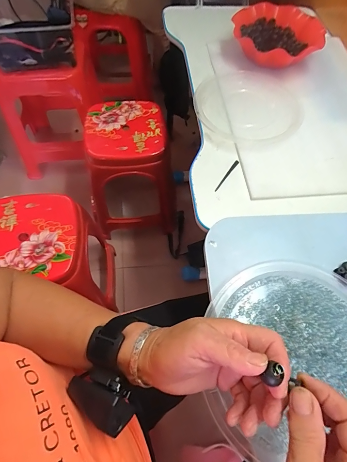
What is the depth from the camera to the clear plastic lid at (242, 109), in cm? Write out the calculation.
Edges: (195, 107), (300, 108)
True size across the line of sight ≈ 23.0 cm
Size in the image = √((300 - 195)² + (108 - 107)²) = 105 px
Focal length ≈ 280 px
Distance = focal length × true size / size in the image = 280 × 23.0 / 105 = 61.3 cm
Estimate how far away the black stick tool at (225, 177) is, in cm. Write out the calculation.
Edges: (238, 160), (214, 190)
True size across the line of sight ≈ 7.4 cm
Size in the image = √((238 - 214)² + (190 - 160)²) = 38 px
Distance = focal length × true size / size in the image = 280 × 7.4 / 38 = 54.5 cm
